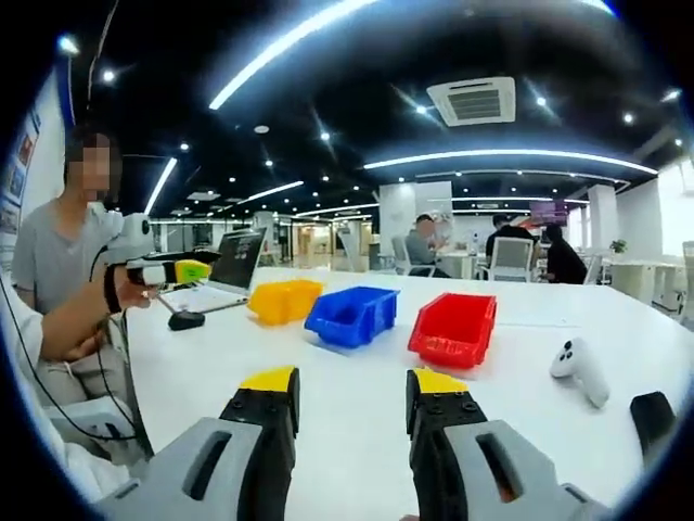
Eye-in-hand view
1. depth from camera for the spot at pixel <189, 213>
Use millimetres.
4425
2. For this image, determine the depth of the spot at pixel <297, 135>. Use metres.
3.017
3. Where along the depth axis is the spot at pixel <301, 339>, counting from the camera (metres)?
0.418
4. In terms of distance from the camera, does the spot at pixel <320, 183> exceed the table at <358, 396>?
Yep.
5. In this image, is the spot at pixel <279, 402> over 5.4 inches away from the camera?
Nope.
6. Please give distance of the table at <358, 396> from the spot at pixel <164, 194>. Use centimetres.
602.0
